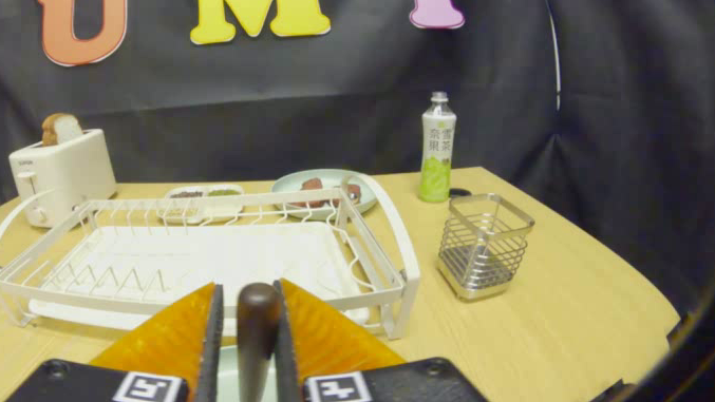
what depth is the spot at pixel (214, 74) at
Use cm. 69.4
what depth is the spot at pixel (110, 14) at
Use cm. 55.0
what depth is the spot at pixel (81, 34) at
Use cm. 54.4
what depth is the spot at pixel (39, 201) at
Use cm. 37.8
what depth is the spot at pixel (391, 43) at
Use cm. 75.2
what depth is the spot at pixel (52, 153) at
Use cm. 37.1
